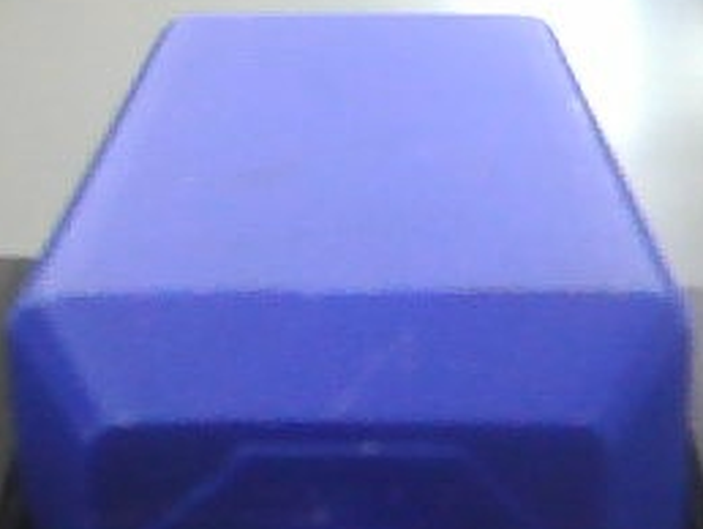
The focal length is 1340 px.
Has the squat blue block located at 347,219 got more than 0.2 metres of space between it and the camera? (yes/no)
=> No.
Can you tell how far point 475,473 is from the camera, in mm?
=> 79 millimetres.
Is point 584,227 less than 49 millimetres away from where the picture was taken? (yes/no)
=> No.
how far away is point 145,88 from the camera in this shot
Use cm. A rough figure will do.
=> 12 centimetres.
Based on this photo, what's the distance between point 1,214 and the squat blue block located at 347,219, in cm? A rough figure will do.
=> 191 centimetres.
